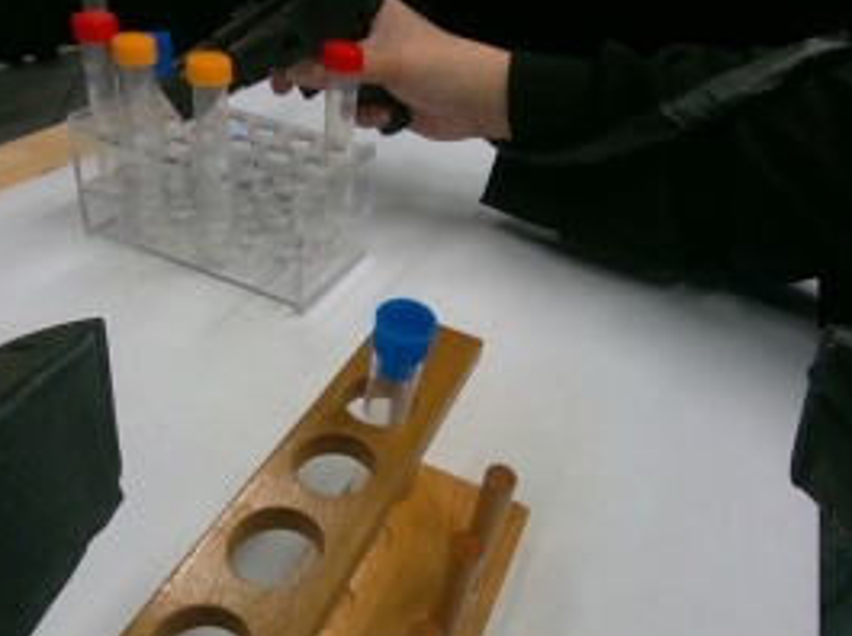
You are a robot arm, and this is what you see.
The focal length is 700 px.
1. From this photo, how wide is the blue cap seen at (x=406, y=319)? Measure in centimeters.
1.5
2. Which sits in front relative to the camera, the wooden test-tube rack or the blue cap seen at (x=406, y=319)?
blue cap
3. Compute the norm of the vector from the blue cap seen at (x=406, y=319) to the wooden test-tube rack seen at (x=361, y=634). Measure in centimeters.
10.9
